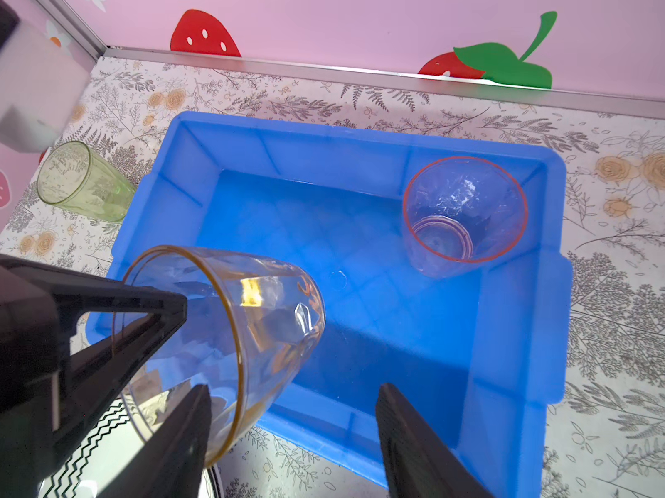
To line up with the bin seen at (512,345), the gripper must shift right.
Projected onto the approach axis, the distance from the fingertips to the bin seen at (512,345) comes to 0.084 metres.
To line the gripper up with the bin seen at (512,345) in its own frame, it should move 0.158 metres right and 0.063 metres down.
